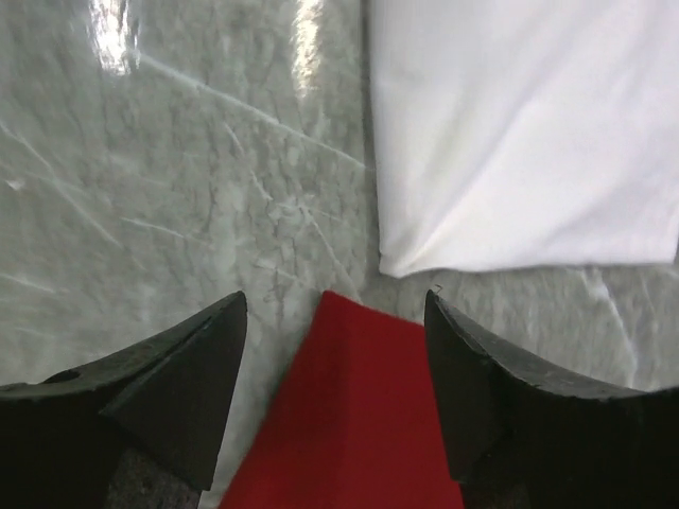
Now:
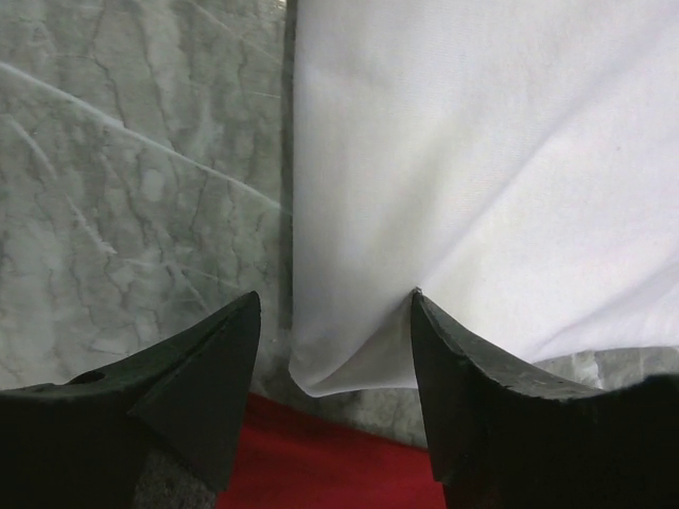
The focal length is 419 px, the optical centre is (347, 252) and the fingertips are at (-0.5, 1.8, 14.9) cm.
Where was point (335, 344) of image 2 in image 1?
[411, 240]
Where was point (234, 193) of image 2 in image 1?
[337, 159]
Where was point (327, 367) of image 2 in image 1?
[407, 256]
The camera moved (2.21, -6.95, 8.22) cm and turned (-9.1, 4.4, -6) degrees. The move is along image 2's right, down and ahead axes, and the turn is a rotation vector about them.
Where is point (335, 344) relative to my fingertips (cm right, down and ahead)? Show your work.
Match in image 1: (411, 240)
Lens distortion: small
Without the rotation = (411, 240) rotated by (9.1, -4.4, 6) degrees = (384, 178)
Shift in y = 178 − 344 = -166 px
Pixels from centre = 178 − 252 = -74 px
Depth = (focal length × move down − pixels from centre × move ahead) ÷ shift = (419 × (-6.95) − (-74) × 8.22) ÷ (-166) = (-2912.05 − (-608.28)) ÷ (-166) = -2303.77 ÷ (-166) = 13.9 cm
Right of the camera = (x − centre x) × depth ÷ focal length = (335 − 347) × 13.9 ÷ 419 = -0.4 cm
Down from the camera = (y − centre y) × depth ÷ focal length = (344 − 252) × 13.9 ÷ 419 = 3.1 cm
From the fingertips = (right, down, depth) − fingertips = (-0.4, 3.1, 13.9) − (-0.5, 1.8, 14.9) = (0.1, 1.3, -1.0) cm
Would the fingertips close on that exact spot? yes
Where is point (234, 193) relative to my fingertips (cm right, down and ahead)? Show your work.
Match in image 1: (337, 159)
Lens distortion: small
Without the rotation = (337, 159) rotated by (9.1, -4.4, 6) degrees = (317, 83)
Shift in y = 83 − 193 = -110 px
Pixels from centre = 83 − 252 = -169 px
Depth = (focal length × move down − pixels from centre × move ahead) ÷ shift = (419 × (-6.95) − (-169) × 8.22) ÷ (-110) = (-2912.05 − (-1389.18)) ÷ (-110) = -1522.87 ÷ (-110) = 13.8 cm
Right of the camera = (x − centre x) × depth ÷ focal length = (234 − 347) × 13.8 ÷ 419 = -3.7 cm
Down from the camera = (y − centre y) × depth ÷ focal length = (193 − 252) × 13.8 ÷ 419 = -1.9 cm
From the fingertips = (right, down, depth) − fingertips = (-3.7, -1.9, 13.8) − (-0.5, 1.8, 14.9) = (-3.2, -3.7, -1.1) cm
Would the fingertips close on that exact spot? no
